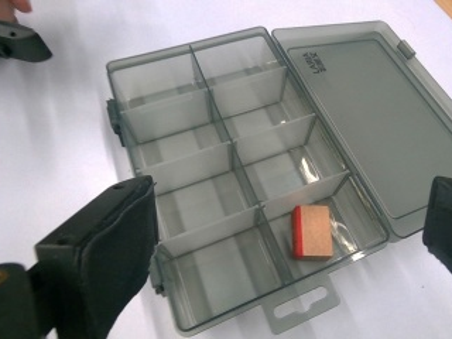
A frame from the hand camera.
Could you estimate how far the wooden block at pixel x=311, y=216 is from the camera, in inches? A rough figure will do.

approximately 8 in

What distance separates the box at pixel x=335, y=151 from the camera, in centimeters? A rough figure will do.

approximately 21 cm

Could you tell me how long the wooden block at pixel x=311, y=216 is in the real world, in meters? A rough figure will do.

approximately 0.04 m

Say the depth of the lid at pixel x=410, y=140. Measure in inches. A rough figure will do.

approximately 10 in

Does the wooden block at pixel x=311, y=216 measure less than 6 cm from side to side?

yes

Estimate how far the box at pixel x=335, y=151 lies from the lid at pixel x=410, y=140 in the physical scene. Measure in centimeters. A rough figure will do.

approximately 9 cm

